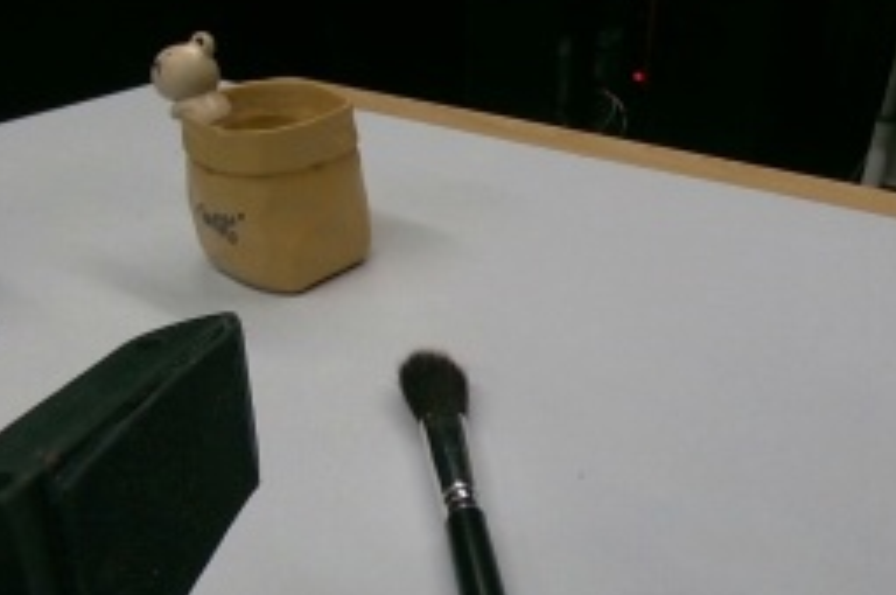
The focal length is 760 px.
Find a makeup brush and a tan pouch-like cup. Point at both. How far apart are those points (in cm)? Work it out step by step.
Makeup brush: pixel (432, 379), depth ≈ 26.1 cm
Tan pouch-like cup: pixel (278, 194), depth ≈ 31.8 cm
Difference across the image ≈ 10.3 cm
Depth difference = 31.8 - 26.1 = 5.7 cm
Total distance = √(difference across the image² + depth difference²) = √(10.3² + 5.7²) = 11.8 cm
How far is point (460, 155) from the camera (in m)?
0.499
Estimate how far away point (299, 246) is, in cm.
33.1
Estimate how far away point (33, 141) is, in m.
0.519
